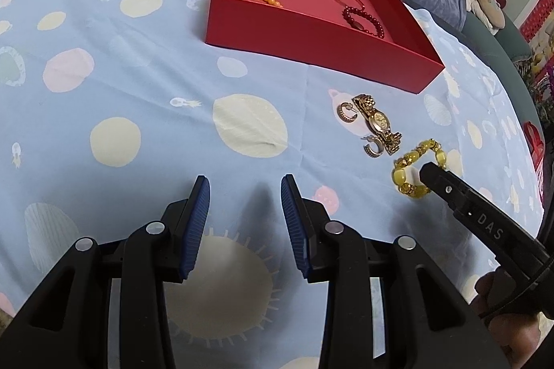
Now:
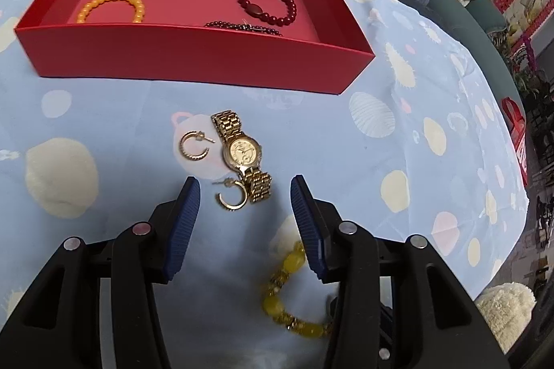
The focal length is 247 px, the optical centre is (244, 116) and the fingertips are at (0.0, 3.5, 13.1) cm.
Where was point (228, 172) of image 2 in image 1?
[369, 132]
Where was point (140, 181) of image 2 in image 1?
[318, 131]
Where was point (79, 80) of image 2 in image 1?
[242, 52]
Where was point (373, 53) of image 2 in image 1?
[443, 65]
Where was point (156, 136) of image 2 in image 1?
[319, 102]
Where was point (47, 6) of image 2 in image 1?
out of view
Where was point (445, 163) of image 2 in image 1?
[482, 154]
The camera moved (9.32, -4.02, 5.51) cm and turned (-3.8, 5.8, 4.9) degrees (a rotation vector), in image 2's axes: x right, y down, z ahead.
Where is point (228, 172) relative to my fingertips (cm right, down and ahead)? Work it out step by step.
Match in image 1: (369, 132)
Lens distortion: too large to triangulate
Estimated depth ≈ 14.0 cm
Right of the camera = (x − centre x) × depth / focal length = (228 − 244) × 14.0 / 247 = -0.9 cm
Down from the camera = (y − centre y) × depth / focal length = (172 − 116) × 14.0 / 247 = 3.2 cm
From the fingertips = (right, down, depth) − fingertips = (-0.9, 3.2, 14.0) − (0.0, 3.5, 13.1) = (-0.9, -0.3, 0.9) cm
Between the fingers? maybe
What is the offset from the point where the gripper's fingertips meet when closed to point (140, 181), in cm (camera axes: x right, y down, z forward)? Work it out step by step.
Match in image 1: (318, 131)
Lens distortion: too large to triangulate
Estimated depth ≈ 12.4 cm
Right of the camera ≈ -5.7 cm
Down from the camera ≈ 3.5 cm
From the fingertips = (right, down, depth) − fingertips = (-5.7, 3.5, 12.4) − (0.0, 3.5, 13.1) = (-5.7, 0.0, -0.7) cm
Between the fingers? no
